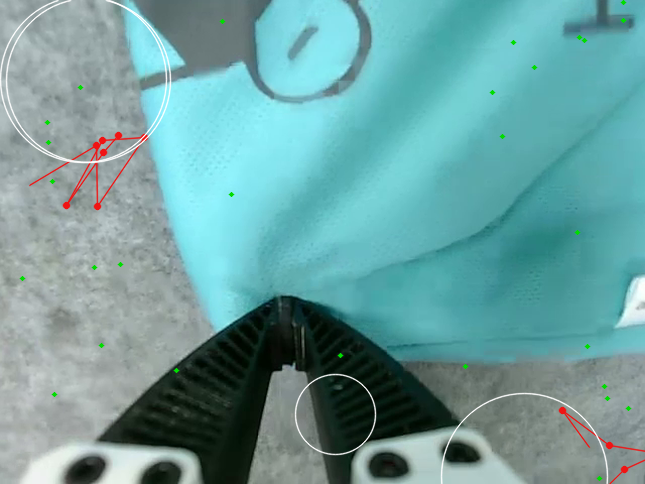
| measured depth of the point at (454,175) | 12 cm |
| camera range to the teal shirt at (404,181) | 12 cm |
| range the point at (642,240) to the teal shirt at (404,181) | 7 cm |
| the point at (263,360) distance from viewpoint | 11 cm |
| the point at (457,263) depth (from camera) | 13 cm |
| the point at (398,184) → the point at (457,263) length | 3 cm |
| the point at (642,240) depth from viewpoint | 13 cm |
